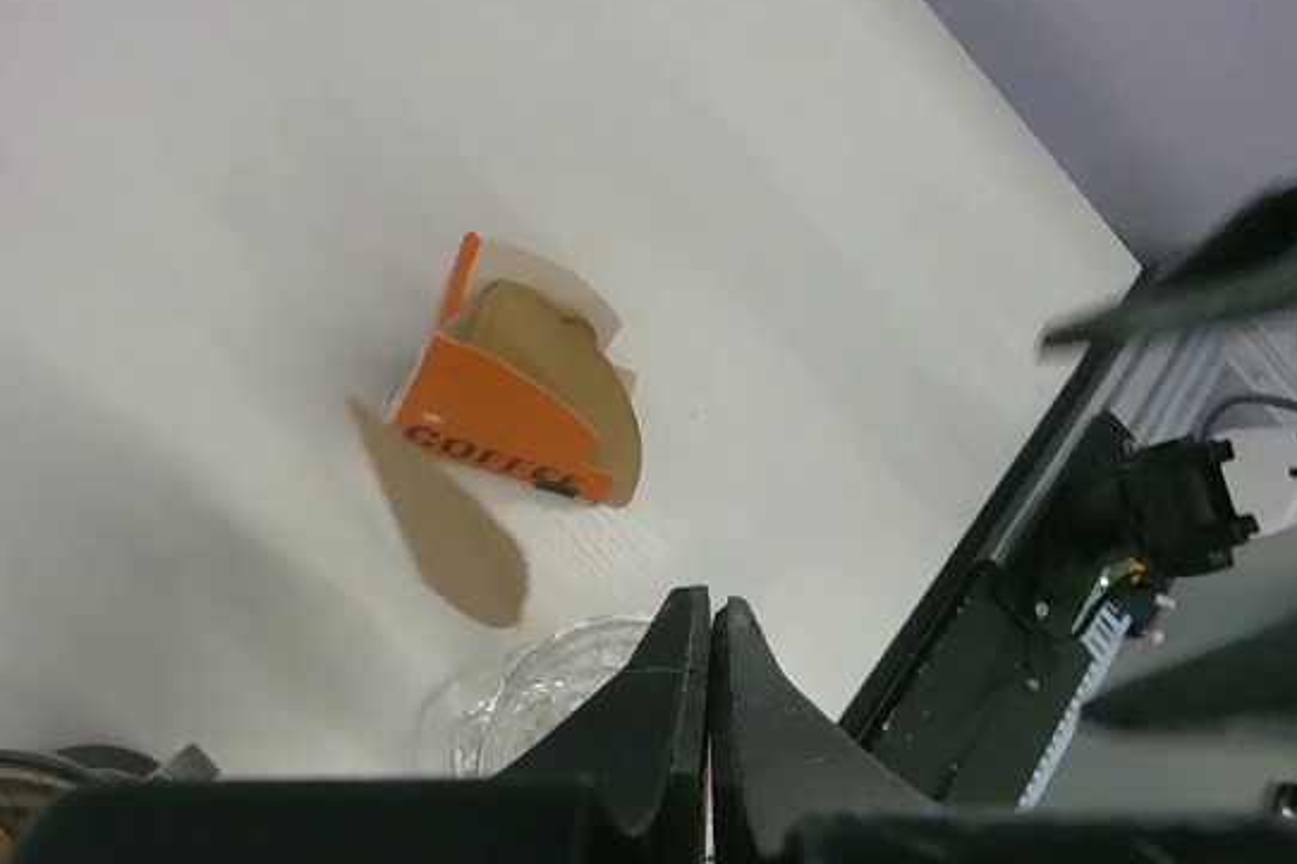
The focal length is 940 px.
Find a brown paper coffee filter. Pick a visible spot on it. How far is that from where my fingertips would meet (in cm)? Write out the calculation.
Where the fingertips would meet: at (707, 622), depth ~ 14.9 cm
Brown paper coffee filter: at (463, 549), depth ~ 51.8 cm
Ahead = object depth - fingertip depth = 51.8 - 14.9 = 36.9 cm
Right of the fingertips ~ -13.3 cm
Down from the fingertips ~ 0.7 cm
Straight-line distance = sqrt(ahead**2 + right**2 + down**2) = sqrt(36.9**2 + (-13.3)**2 + 0.7**2) = 39.2 cm
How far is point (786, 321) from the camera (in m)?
0.64
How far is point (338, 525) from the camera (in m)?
0.49
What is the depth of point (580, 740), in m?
0.09
